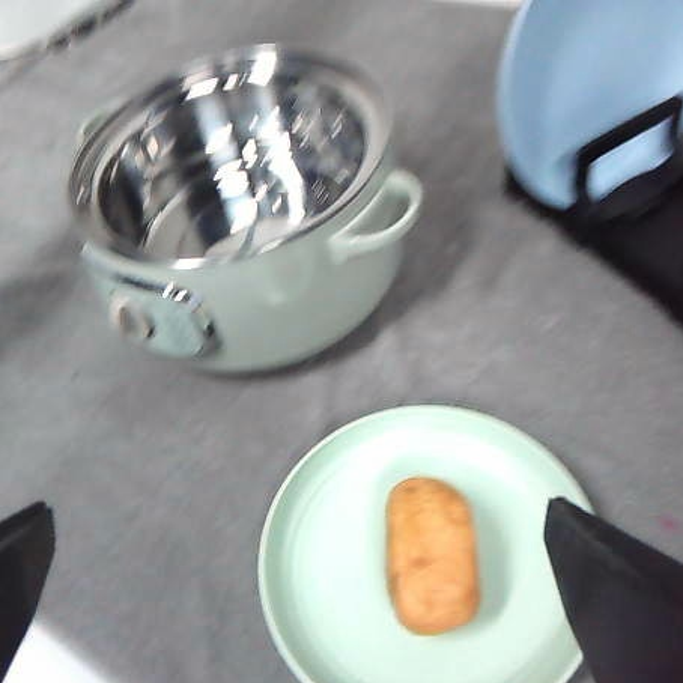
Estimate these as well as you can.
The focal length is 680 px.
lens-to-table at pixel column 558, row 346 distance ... 19.8 inches
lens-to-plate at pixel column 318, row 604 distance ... 16.5 inches
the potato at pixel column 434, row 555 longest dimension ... 3.4 inches
